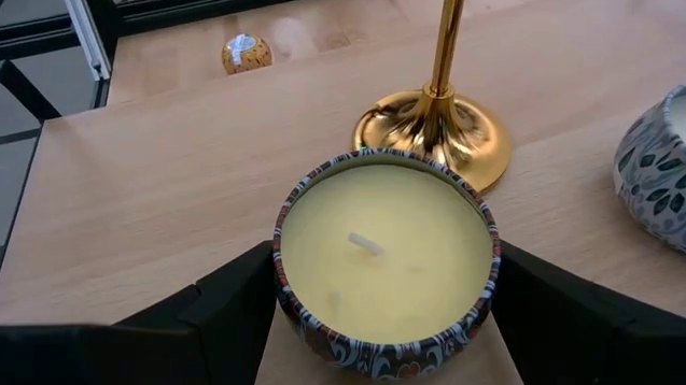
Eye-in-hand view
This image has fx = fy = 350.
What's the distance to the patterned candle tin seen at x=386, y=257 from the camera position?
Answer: The depth is 96 mm.
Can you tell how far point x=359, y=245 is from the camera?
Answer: Roughly 98 mm from the viewpoint.
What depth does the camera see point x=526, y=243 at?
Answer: 129 mm from the camera.
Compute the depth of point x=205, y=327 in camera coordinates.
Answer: Close to 60 mm.
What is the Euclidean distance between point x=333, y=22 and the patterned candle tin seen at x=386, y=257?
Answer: That's roughly 441 mm.
